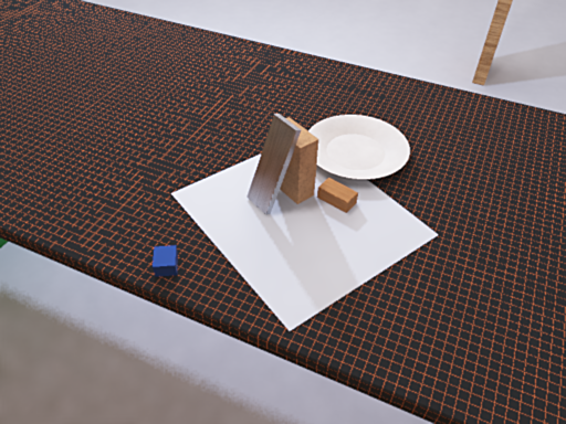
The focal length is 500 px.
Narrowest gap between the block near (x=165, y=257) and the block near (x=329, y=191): 0.223 metres
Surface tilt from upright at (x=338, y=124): 68 deg
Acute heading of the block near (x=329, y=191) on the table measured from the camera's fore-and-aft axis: 52 deg
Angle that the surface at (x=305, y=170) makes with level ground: 90 deg
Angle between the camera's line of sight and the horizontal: 45 deg
